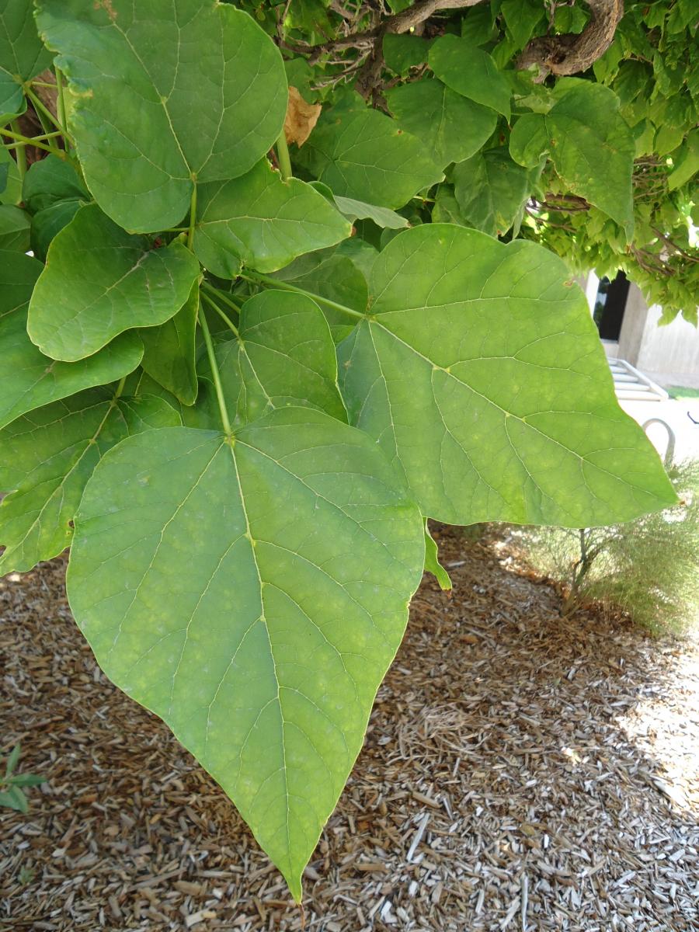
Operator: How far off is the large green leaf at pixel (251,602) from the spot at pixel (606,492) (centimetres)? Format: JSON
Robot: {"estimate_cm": 18.3}
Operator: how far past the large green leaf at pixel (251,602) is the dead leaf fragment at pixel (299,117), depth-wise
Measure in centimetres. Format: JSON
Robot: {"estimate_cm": 18.7}
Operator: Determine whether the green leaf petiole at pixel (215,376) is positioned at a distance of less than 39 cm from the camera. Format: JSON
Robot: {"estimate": false}
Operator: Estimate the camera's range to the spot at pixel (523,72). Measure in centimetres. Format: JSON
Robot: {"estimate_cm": 102.6}
